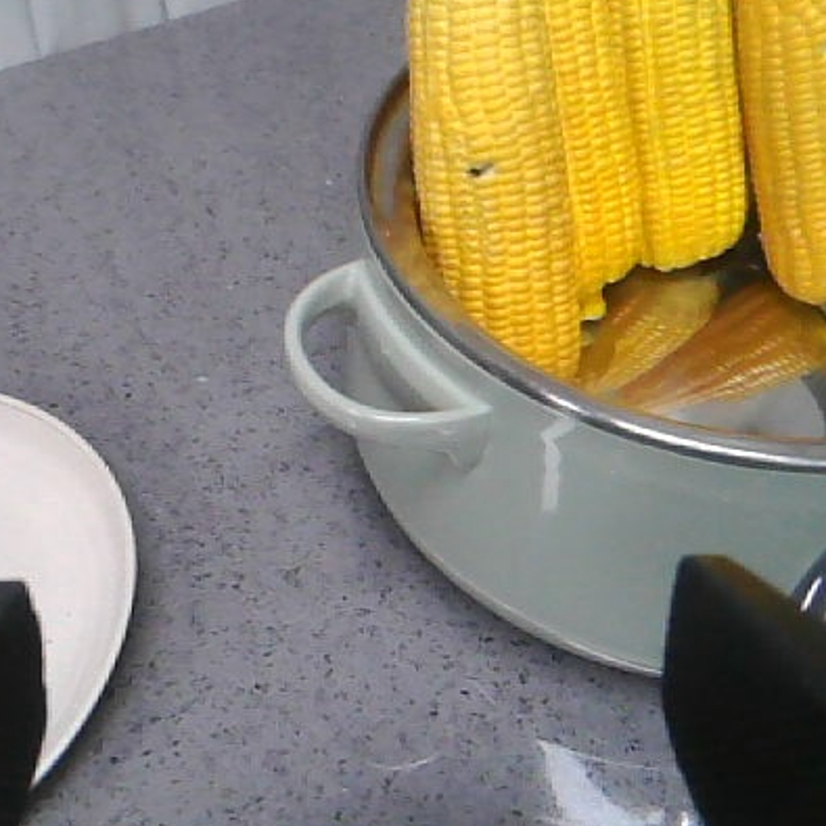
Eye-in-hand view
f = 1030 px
In the camera's view, which direction should the gripper travel to reach the corn, left or right?
Answer:
right
To slide the corn toward the centre of the photo, which side of it should I push, left or right?
Answer:
right
